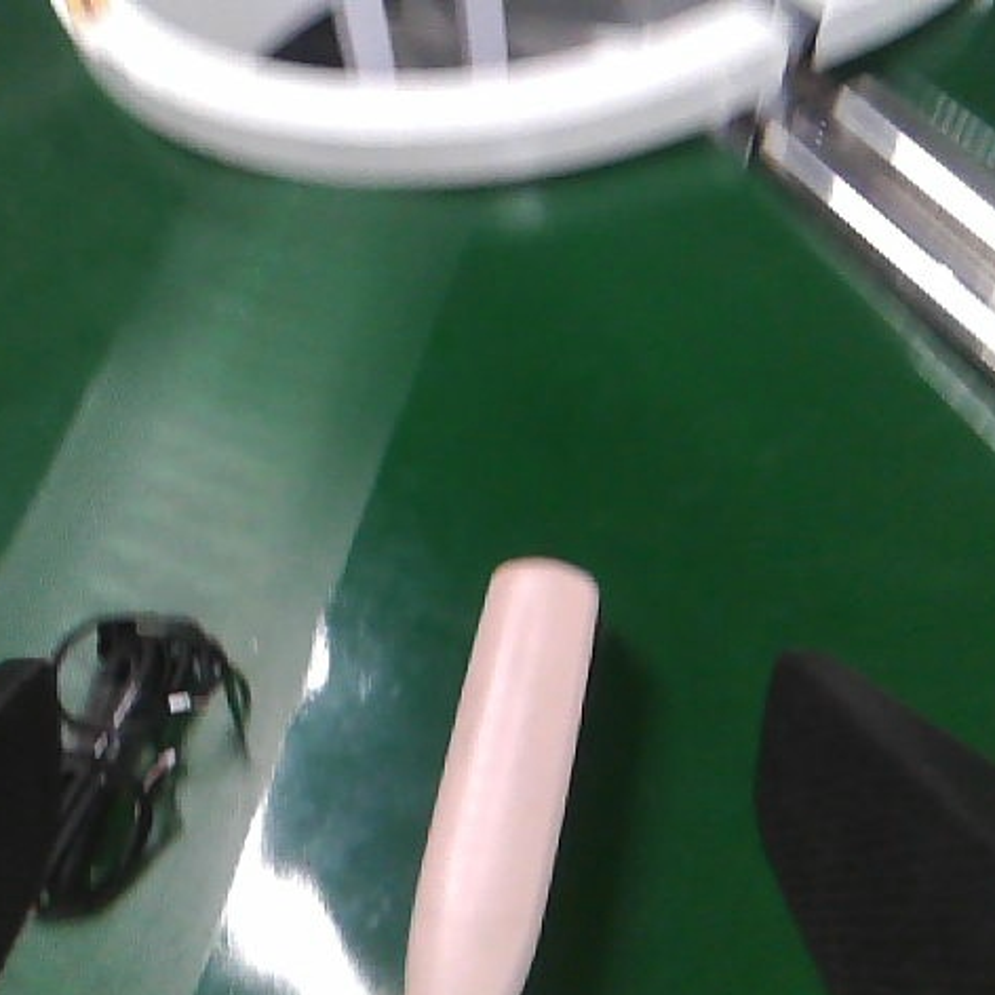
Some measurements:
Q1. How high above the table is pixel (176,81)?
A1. It's 0.032 metres up.

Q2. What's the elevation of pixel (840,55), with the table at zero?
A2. Its height is 0.000 metres.

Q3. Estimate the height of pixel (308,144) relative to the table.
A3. Its height is 0.015 metres.

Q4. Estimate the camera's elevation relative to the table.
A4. It's 0.375 metres up.

